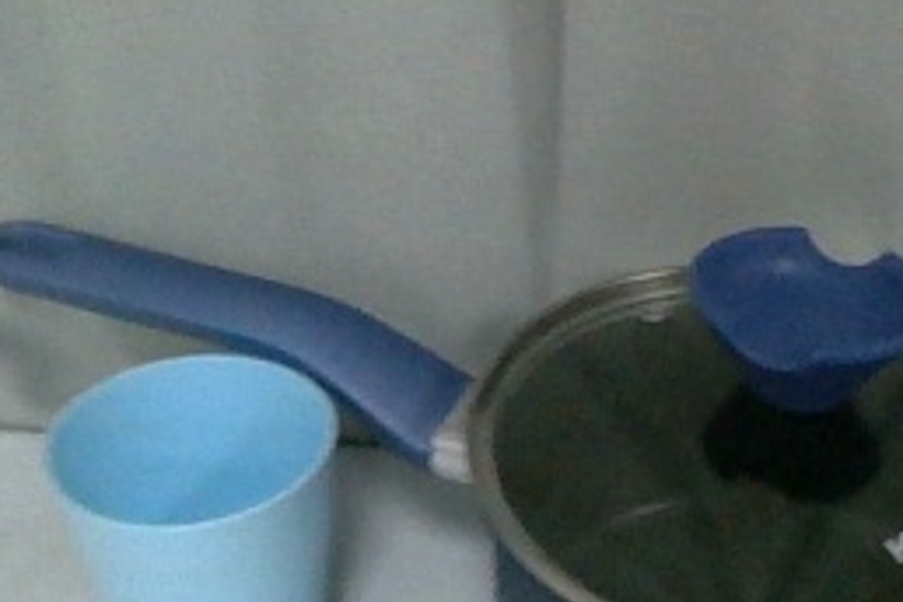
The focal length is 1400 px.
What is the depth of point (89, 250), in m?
0.428
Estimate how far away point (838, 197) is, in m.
0.426
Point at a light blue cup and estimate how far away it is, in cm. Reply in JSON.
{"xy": [187, 460], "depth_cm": 41.4}
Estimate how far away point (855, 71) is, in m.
0.400
